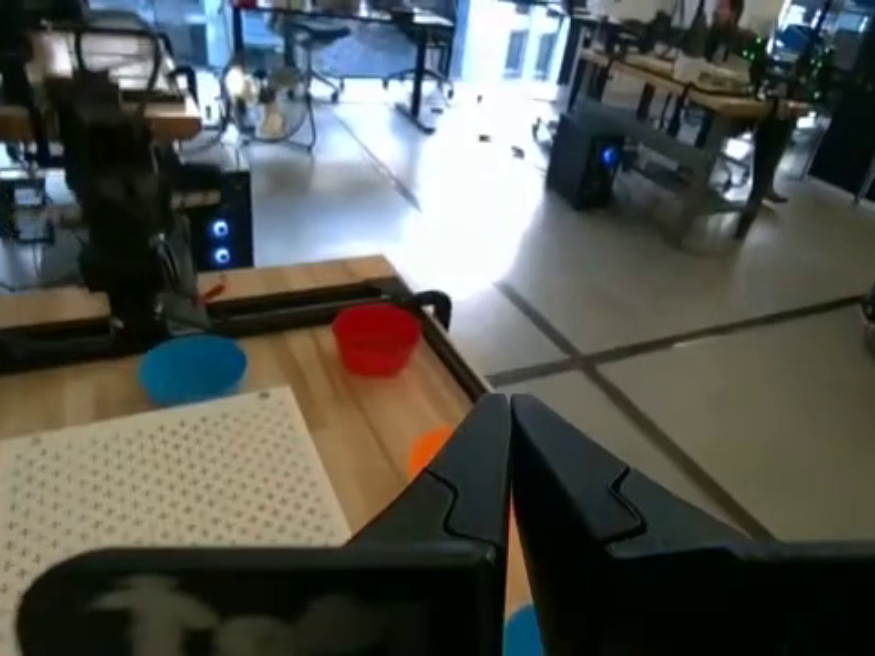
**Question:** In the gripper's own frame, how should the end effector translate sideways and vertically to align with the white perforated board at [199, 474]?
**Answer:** 8.4 inches left, 8.1 inches down

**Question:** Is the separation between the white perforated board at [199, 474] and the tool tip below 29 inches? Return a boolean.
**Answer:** True

